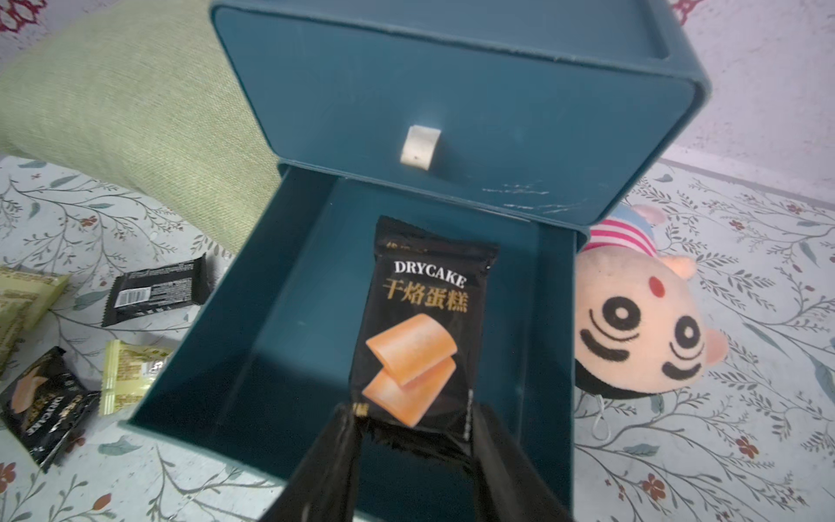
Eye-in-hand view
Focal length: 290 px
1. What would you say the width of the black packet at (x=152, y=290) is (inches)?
approximately 1.7 inches
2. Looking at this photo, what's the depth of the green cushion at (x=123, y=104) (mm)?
approximately 252 millimeters
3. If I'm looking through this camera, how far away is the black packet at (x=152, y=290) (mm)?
approximately 282 millimeters
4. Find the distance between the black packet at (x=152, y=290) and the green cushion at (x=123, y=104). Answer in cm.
approximately 15.7 centimeters
